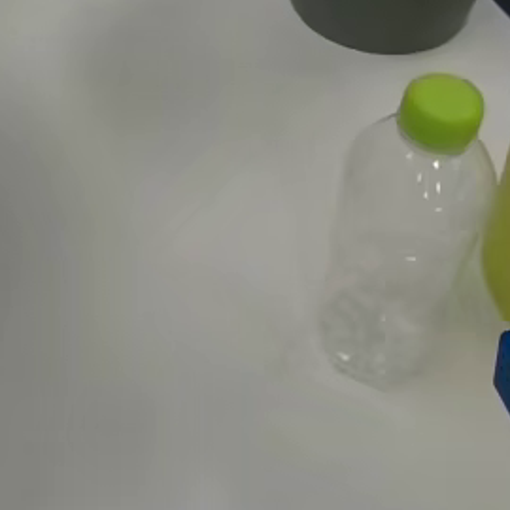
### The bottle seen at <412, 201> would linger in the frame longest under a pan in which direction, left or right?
right

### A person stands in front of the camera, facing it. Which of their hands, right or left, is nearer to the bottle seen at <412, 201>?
left

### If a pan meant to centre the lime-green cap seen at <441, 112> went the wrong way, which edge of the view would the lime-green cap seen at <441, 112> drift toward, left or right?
right

